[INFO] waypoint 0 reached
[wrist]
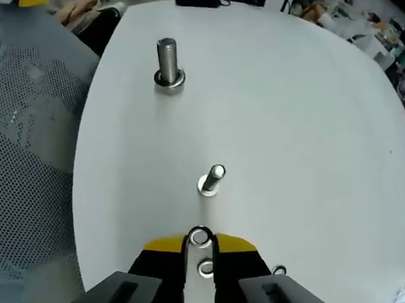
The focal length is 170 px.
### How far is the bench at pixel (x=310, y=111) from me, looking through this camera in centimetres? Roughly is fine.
21 centimeters.

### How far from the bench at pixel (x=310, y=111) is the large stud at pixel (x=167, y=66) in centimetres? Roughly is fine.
20 centimeters.

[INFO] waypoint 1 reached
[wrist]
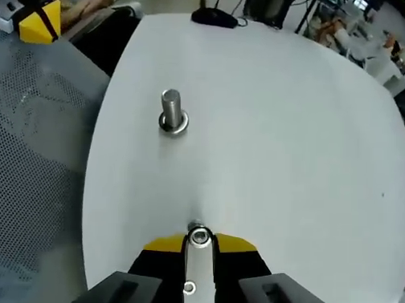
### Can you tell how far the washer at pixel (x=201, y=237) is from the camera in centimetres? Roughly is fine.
12 centimeters.

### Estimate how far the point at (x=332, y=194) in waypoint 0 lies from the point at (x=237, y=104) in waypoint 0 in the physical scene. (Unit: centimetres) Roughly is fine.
17 centimeters.

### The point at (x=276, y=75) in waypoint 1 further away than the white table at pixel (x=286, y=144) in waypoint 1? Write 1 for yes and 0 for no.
1

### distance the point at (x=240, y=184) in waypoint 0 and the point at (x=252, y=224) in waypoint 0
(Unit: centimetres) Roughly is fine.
4 centimeters.

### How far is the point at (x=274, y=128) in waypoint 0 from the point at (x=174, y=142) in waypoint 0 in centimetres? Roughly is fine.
12 centimeters.

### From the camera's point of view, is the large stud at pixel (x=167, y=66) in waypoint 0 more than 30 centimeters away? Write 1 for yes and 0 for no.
0

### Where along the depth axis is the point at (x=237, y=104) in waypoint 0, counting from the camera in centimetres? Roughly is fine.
20 centimeters.

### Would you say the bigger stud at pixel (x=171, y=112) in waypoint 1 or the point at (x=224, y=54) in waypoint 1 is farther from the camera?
The point at (x=224, y=54) in waypoint 1.

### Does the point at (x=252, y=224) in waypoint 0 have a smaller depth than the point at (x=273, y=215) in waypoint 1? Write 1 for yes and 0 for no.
1

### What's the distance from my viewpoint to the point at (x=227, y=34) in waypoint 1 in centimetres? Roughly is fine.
32 centimeters.

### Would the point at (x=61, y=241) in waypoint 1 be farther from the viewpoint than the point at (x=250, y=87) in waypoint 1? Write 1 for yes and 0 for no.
0

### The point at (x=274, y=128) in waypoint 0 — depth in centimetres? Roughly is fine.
19 centimeters.

